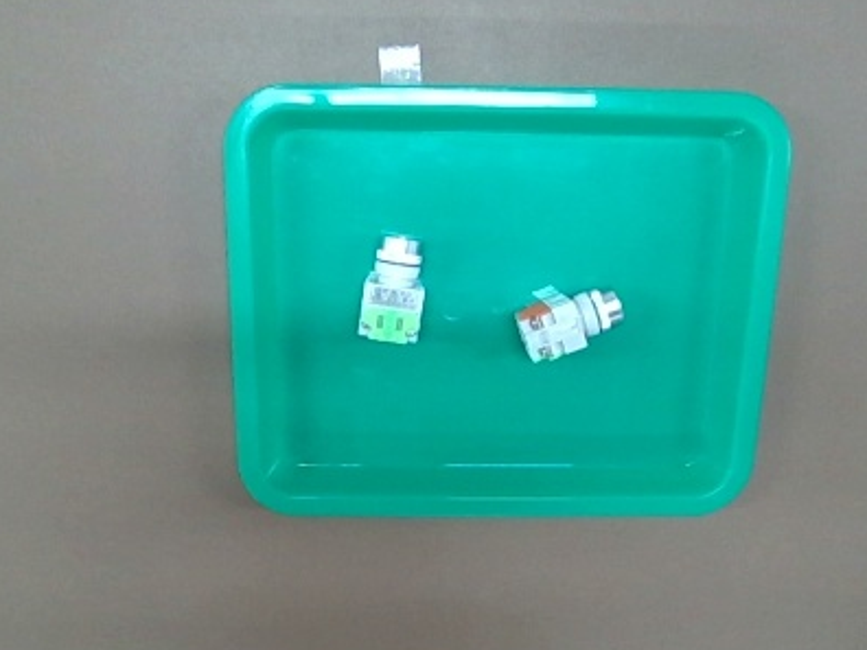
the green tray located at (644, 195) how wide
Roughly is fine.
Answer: 33 cm
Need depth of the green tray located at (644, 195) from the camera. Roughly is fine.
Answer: 53 cm
